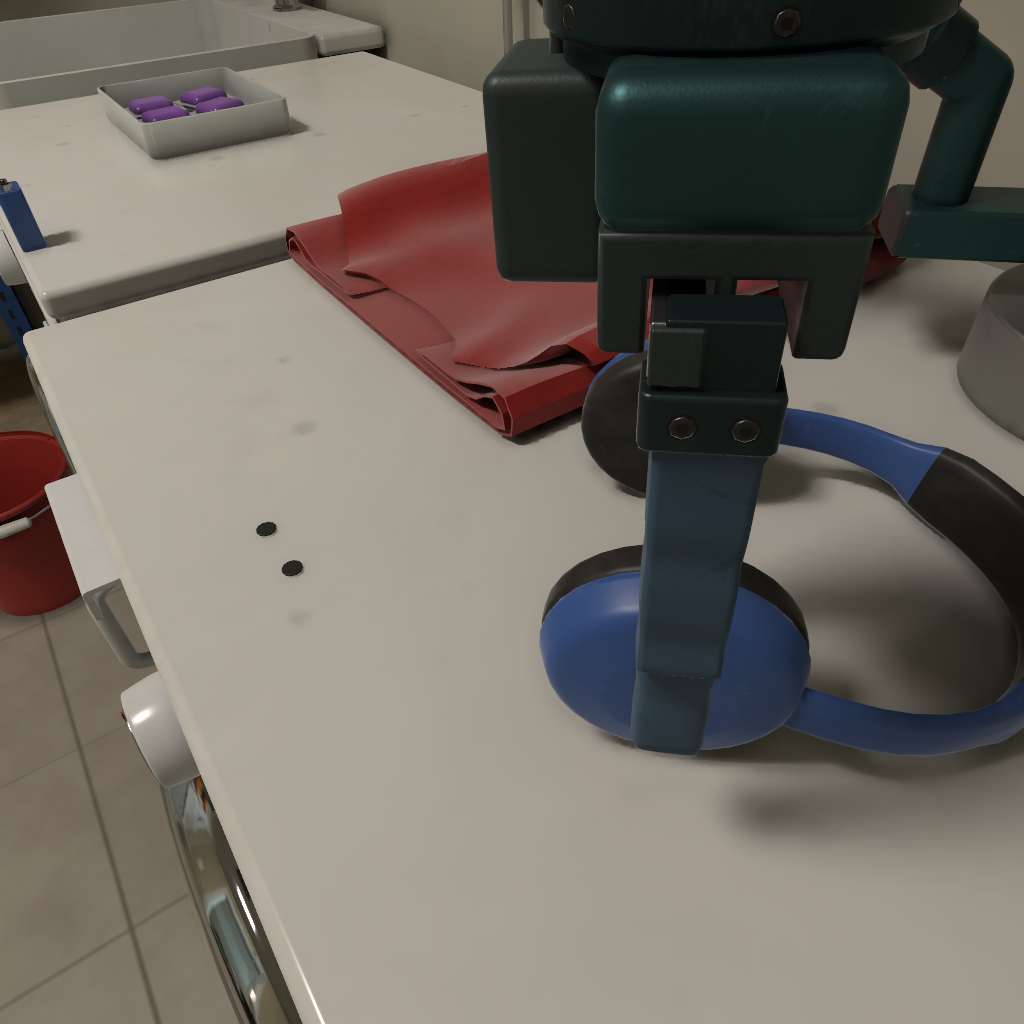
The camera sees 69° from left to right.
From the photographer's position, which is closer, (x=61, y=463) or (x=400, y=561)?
(x=400, y=561)

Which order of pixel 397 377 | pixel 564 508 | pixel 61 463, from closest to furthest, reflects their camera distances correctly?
pixel 564 508, pixel 397 377, pixel 61 463

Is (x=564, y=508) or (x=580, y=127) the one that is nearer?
(x=580, y=127)

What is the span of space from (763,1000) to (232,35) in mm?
1764

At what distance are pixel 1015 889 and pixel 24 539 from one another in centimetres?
148.0

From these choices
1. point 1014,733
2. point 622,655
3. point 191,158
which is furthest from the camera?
point 191,158

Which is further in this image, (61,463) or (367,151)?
(61,463)

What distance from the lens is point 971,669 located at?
26.8cm

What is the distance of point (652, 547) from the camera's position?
0.447 feet

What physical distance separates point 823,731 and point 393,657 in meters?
0.149

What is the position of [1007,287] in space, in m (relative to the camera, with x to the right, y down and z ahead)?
(0.259, -0.117, 0.388)

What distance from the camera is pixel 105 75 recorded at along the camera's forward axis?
1038mm

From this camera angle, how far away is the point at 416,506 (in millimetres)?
343

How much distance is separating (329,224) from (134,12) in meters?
1.338

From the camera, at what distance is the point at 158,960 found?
0.975 metres

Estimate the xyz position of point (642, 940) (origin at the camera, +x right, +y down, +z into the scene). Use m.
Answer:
(0.036, 0.118, 0.205)

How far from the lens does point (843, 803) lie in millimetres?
232

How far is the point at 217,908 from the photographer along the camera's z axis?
0.395 meters

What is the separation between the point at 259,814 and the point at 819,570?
23.0 centimetres

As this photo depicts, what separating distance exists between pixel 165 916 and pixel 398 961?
102.0 centimetres

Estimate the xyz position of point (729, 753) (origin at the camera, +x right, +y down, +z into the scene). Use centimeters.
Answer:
(7.2, 8.0, 24.6)

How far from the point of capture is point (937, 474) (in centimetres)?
30.6

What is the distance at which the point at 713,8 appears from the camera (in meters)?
0.096
